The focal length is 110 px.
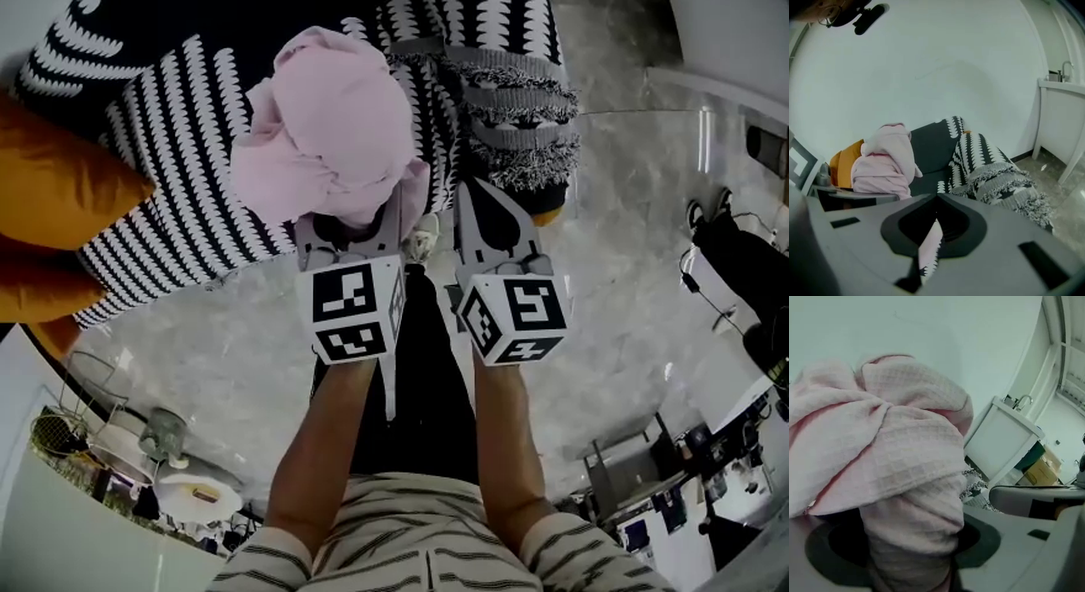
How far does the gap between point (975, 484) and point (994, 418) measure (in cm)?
88.3

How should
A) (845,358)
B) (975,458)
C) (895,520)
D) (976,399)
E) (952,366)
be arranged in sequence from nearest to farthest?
(895,520), (845,358), (952,366), (976,399), (975,458)

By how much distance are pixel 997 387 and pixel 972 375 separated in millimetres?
377

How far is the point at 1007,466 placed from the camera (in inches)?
38.57

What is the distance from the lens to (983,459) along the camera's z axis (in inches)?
44.46

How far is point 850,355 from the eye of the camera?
0.871 ft

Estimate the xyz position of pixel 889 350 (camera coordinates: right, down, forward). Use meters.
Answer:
(-0.155, -0.358, 0.341)

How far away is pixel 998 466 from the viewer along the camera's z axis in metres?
1.032

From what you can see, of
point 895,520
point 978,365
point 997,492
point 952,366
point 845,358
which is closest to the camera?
point 895,520

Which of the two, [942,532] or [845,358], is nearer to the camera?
[942,532]

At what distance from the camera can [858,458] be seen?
0.053 meters

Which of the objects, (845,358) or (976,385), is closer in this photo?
(845,358)

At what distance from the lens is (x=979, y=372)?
2.293 feet

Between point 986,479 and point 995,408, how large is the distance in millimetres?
653

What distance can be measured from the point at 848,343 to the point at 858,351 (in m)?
0.045

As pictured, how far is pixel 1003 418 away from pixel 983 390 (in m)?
0.305

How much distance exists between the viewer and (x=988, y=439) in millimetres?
1080

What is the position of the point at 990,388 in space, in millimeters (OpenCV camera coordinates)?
(435, -428, 870)

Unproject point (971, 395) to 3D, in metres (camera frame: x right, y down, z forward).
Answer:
(0.247, -0.333, 0.788)

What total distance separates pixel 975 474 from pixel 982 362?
69.5 cm

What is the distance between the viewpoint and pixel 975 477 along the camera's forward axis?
33.4 cm

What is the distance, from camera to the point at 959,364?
57.2 centimetres

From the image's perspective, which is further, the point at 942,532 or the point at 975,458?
the point at 975,458
